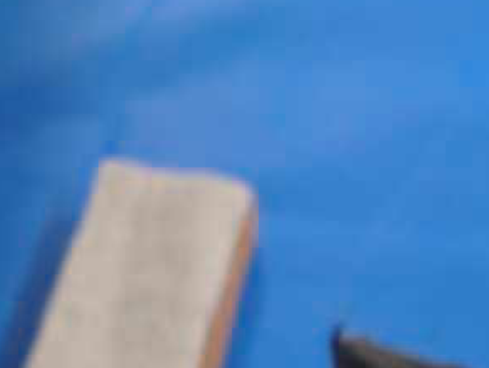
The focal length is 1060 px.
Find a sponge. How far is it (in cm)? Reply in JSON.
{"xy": [139, 320], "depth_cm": 33.7}
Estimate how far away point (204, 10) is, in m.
0.470
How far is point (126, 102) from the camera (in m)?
0.442
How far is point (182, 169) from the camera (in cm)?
41.7
